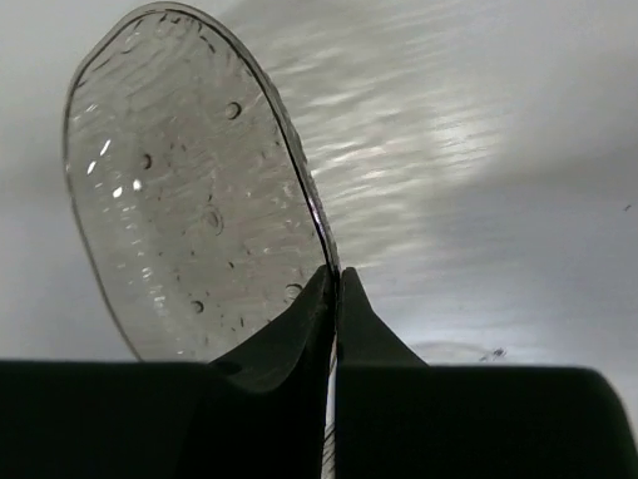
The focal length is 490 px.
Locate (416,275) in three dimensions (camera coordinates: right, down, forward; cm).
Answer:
(3.8, 1.4, 18.8)

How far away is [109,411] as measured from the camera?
3.4 cm

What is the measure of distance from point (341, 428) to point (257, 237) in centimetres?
15.3

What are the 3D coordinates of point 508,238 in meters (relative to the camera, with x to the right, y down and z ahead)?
(0.066, 0.000, 0.167)

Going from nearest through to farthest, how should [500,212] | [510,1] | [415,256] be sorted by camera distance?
[510,1]
[500,212]
[415,256]

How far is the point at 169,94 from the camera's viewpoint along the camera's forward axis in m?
0.182

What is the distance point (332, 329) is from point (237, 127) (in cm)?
9.7

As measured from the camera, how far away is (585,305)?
0.161 m

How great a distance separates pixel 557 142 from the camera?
149 mm

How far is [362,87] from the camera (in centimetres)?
17.4

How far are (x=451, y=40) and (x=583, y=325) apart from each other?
0.106 meters

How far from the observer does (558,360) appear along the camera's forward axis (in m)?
0.172

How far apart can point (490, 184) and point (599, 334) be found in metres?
0.063

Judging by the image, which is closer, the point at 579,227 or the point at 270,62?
the point at 579,227

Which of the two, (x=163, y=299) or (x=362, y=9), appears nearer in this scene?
(x=362, y=9)

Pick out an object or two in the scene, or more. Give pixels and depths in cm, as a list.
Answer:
- small translucent grey dimpled plate (184, 205): 19.4 cm

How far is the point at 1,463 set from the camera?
0.032m

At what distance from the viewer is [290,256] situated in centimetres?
17.9
